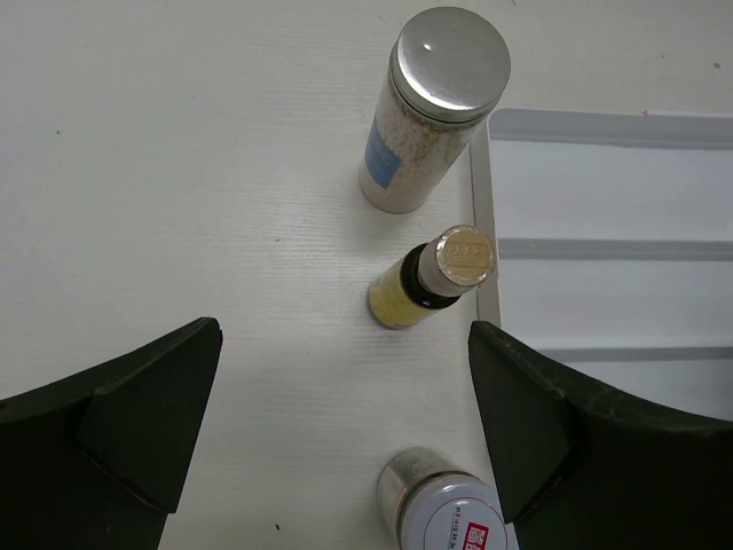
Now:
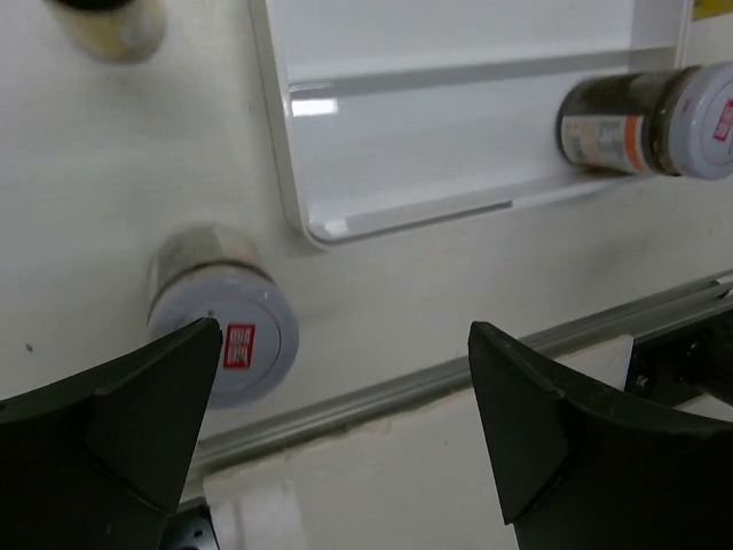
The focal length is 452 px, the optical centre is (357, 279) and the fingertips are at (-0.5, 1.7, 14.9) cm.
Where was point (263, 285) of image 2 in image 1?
[484, 488]
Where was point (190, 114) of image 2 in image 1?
[428, 364]
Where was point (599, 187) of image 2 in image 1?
out of view
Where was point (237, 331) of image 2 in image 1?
[474, 530]
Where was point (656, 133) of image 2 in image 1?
out of view
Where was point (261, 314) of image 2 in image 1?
[491, 515]
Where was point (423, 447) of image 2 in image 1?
out of view
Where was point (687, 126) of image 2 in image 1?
out of view
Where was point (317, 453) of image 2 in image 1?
out of view
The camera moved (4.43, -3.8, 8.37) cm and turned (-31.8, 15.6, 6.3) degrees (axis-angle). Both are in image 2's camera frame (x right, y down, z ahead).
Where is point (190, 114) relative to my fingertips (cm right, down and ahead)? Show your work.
Match in image 1: (428, 364)
Lens distortion: small
Without the rotation = (428, 364) rotated by (31.8, -15.6, -6.3) degrees = (296, 101)
Parallax in x = 296 - 190 = 106 px
Pixels from centre = 296 - 357 = -61 px
Depth = (focal length * move right - pixels from centre * move ahead) / parallax = (452 * 4.43 - (-61) * 8.37) / 106 = (2002.36 - (-510.57)) / 106 = 2512.93 / 106 = 23.7 cm
Right of the camera: about -8.9 cm
Down from the camera: about -8.8 cm
From the fingertips = (right, down, depth) - fingertips = (-8.9, -8.8, 23.7) - (-0.5, 1.7, 14.9) = (-8.4, -10.5, 8.8) cm
Is that point where the fingertips would close? no
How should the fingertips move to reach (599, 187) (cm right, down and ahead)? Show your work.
Match in image 1: out of view, so can't triangulate
Depth by eye: about 29.5 cm
Right of the camera: about 16.0 cm
Down from the camera: about -6.1 cm
From the fingertips = (right, down, depth) - fingertips = (16.0, -6.1, 29.5) - (-0.5, 1.7, 14.9) = (16.5, -7.8, 14.6) cm
Is that point where the fingertips would close? no
